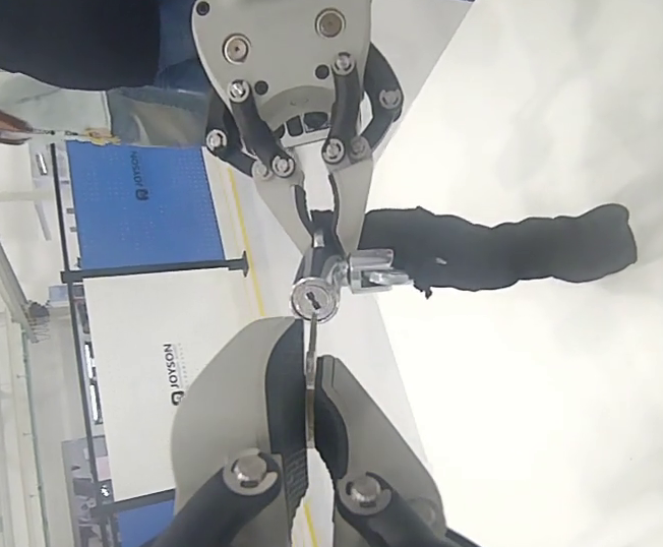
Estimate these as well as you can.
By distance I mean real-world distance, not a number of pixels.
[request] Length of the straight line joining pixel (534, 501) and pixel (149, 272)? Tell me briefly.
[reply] My estimate is 3.16 m.
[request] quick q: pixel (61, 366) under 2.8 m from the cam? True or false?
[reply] false
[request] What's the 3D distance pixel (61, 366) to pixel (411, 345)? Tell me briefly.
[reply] Estimated: 5.93 m.
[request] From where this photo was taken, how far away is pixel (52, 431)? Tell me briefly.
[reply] Roughly 5.07 m.
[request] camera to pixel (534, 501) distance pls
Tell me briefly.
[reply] Around 0.41 m.
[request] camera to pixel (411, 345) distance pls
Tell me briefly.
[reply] Depth: 0.58 m.
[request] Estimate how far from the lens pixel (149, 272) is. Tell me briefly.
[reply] It's about 3.24 m away.
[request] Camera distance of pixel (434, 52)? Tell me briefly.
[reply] I'd say 1.51 m.
